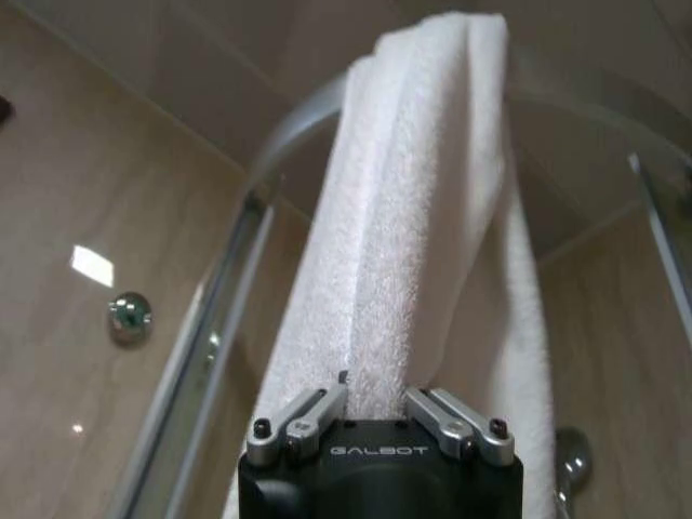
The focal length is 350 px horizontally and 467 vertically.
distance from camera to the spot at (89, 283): 801 mm
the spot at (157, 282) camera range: 878 mm
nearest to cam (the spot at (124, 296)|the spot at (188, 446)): The spot at (188, 446)
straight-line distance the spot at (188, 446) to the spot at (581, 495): 793 mm
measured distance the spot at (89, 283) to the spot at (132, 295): 94 mm
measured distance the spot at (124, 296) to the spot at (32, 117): 412 mm
